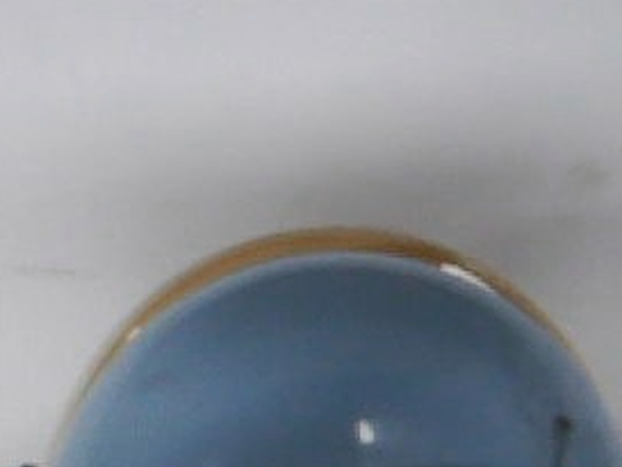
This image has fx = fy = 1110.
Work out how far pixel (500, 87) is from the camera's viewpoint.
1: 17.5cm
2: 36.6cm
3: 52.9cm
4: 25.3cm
1: 17.5cm
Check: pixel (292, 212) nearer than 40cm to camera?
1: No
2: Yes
2: Yes
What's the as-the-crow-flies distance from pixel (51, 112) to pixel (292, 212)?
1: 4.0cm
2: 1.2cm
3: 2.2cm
1: 4.0cm
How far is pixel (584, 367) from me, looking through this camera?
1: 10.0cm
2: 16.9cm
2: 16.9cm
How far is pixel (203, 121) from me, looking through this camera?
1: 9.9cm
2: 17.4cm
2: 17.4cm
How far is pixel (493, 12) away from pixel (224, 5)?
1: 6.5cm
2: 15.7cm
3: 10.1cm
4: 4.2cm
4: 4.2cm
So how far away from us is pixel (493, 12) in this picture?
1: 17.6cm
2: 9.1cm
1: 17.6cm
